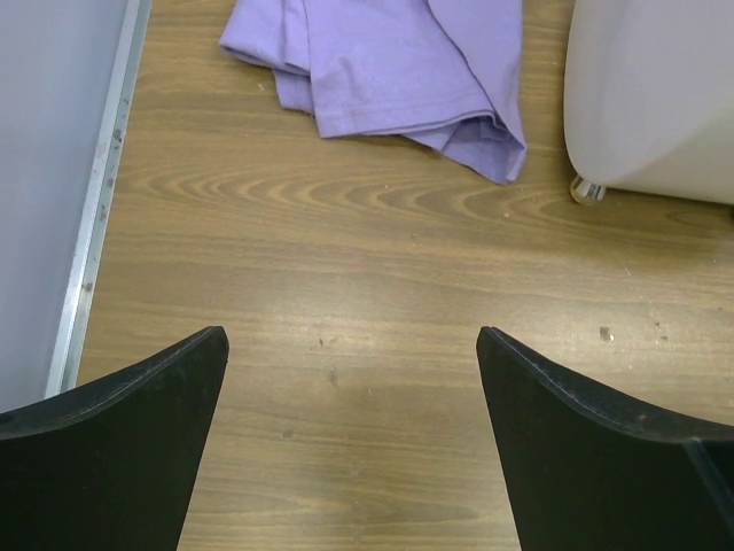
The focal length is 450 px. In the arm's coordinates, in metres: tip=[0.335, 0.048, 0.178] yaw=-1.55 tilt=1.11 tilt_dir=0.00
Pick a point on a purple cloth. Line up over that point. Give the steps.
Purple cloth: pixel (421, 69)
Spot straight below the gripper: (352, 362)
Gap right in the image ≈ 0.047 m
Gap up in the image ≈ 0.199 m
Image right, in the arm's axes = (cos(yaw), sin(yaw)) = (cos(-1.55), sin(-1.55)) = (0.021, -1.000)
Image up, in the arm's axes = (-sin(yaw), cos(yaw)) = (1.000, 0.021)
Move = gap right × image right + gap up × image up = 0.047 × (0.021, -1.000) + 0.199 × (1.000, 0.021) = (0.200, -0.043) m
Target = tip + move = (0.335, 0.048) + (0.200, -0.043) = (0.535, 0.005) m
Distance to move = √(0.200² + (-0.043)²) = 0.205 m
Lined up before moving (within 0.02 m)? 0.205 ≥ 0.02, so no
